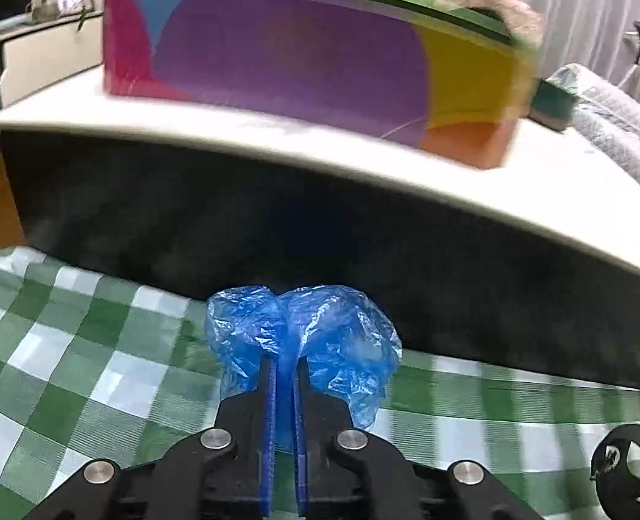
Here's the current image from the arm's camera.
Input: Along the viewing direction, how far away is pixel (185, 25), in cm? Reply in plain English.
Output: The camera is separated from pixel (185, 25) by 15.2 cm.
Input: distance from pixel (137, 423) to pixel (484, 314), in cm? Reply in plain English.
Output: The vector from pixel (137, 423) to pixel (484, 314) has a length of 18.4 cm.
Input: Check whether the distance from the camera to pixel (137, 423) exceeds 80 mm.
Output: Yes.
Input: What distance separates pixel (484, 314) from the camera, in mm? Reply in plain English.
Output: Along the camera's viewing axis, pixel (484, 314) is 189 mm out.
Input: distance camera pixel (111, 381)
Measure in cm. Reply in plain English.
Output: In this image, the depth of pixel (111, 381) is roughly 15.7 cm.
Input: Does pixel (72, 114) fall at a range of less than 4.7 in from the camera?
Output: No.
